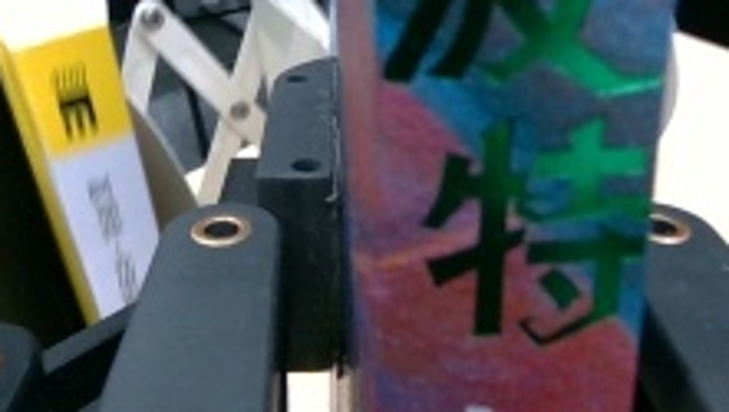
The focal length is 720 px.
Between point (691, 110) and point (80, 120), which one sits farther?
point (691, 110)

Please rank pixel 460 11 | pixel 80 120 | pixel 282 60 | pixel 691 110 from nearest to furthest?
pixel 460 11 → pixel 80 120 → pixel 282 60 → pixel 691 110

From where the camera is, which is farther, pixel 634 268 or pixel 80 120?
pixel 80 120

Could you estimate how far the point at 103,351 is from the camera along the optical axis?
2.94 inches

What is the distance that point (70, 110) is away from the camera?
0.109 m

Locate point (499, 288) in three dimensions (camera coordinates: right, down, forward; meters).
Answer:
(0.010, 0.006, 0.055)

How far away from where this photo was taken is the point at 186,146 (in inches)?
64.07

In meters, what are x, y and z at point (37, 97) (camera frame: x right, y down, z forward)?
(-0.049, -0.016, 0.106)

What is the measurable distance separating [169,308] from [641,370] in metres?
0.042

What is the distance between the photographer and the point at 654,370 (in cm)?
6.4

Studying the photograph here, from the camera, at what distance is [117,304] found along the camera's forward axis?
131 mm

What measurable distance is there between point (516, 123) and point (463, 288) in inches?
0.52

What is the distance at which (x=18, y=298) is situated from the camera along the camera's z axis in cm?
14.7

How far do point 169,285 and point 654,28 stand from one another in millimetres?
46

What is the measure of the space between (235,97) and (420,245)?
26.6cm

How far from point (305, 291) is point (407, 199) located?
0.040m

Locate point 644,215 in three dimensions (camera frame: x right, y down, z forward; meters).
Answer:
(0.021, 0.001, 0.054)

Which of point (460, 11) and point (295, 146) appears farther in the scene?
point (295, 146)

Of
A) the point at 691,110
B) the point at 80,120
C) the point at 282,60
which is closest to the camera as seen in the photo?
the point at 80,120

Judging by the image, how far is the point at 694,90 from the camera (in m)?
0.470

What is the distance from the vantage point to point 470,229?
53mm

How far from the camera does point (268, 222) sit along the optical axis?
0.254 feet
